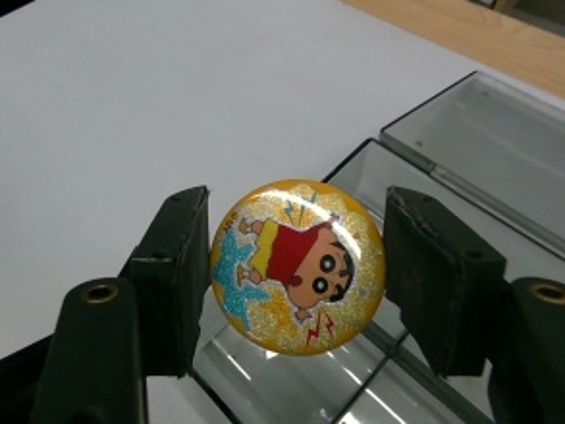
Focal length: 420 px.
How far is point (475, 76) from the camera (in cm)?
26.8
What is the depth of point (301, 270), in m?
0.090
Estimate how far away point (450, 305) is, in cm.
7.0
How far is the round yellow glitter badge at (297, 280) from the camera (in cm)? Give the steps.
Actual size ~ 3.8 cm
Edges: (297, 180), (297, 353)
Size in pixels = 353 - 180 = 173 px
Distance = focal length * actual size / size in pixels = 420 * 3.8 / 173 = 9.2 cm
